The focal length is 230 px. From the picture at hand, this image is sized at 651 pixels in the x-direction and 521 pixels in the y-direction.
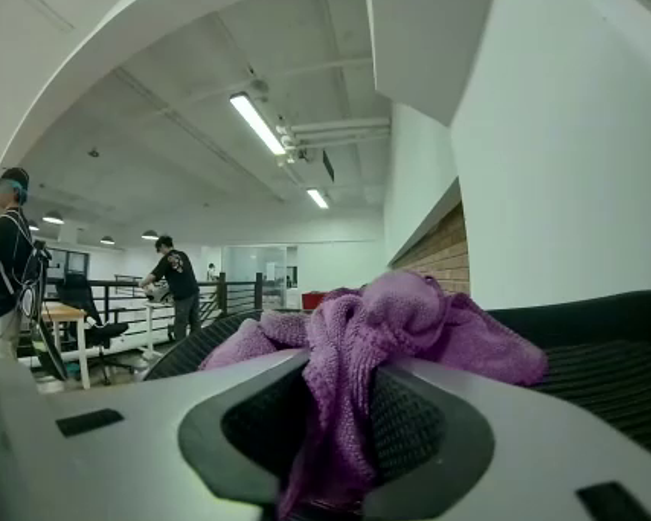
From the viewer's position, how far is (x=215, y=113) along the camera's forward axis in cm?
261.5

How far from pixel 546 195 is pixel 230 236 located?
5465 mm

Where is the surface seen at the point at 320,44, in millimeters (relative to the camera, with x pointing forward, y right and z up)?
(1618, -80, 1985)

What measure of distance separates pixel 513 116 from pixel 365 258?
482.9 cm

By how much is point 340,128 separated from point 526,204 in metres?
2.669

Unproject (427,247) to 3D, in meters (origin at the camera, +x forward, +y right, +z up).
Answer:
(1.652, 0.777, 0.092)

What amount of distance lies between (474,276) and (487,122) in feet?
0.946

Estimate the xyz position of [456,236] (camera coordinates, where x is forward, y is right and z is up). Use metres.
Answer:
(1.028, 0.646, 0.109)

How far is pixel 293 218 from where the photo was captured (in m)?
5.231

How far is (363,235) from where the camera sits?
5.015 metres

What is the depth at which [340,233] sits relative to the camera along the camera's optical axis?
16.576ft

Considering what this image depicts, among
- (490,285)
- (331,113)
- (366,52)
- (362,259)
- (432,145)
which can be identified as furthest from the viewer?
(362,259)

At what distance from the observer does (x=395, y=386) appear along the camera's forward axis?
82mm

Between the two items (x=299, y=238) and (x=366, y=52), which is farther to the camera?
(x=299, y=238)

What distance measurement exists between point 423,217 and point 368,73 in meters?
1.837

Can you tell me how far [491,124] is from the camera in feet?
0.873

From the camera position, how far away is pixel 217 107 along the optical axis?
2.502m

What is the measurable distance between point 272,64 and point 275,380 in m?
2.769

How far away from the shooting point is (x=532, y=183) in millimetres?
202

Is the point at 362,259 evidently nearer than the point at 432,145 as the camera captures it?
No

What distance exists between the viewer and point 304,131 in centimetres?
252.4

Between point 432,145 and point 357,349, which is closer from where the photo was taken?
point 357,349

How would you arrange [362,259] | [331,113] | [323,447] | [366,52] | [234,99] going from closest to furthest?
[323,447] → [366,52] → [234,99] → [331,113] → [362,259]
